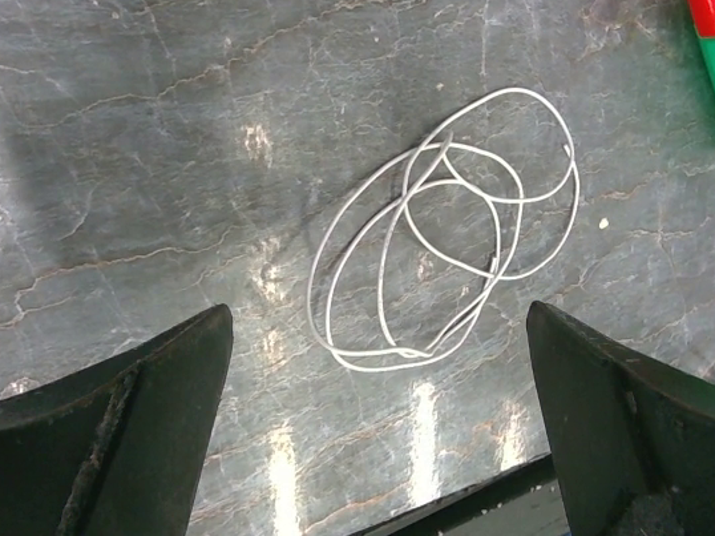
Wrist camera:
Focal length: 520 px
As for the spot at (573, 21) and the spot at (108, 172), the farther away is the spot at (573, 21).
As for the spot at (295, 61) and the spot at (549, 535), the farther away is the spot at (549, 535).
As for the spot at (675, 67) and the spot at (465, 162), the farther away is the spot at (675, 67).
